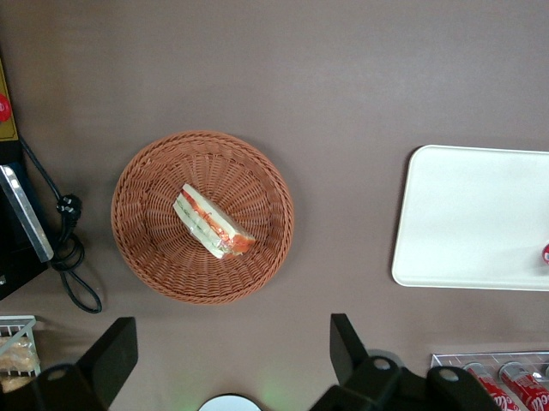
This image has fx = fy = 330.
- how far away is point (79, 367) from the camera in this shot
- About 11.0 centimeters.
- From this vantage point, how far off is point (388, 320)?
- About 66.3 centimeters.
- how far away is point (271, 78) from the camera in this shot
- About 53.3 centimeters.
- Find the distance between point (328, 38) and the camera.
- About 52.0 centimeters.
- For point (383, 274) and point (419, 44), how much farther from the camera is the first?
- About 10.9 centimeters.
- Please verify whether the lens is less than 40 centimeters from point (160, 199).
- No.
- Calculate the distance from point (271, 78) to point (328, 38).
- About 10.7 centimeters.
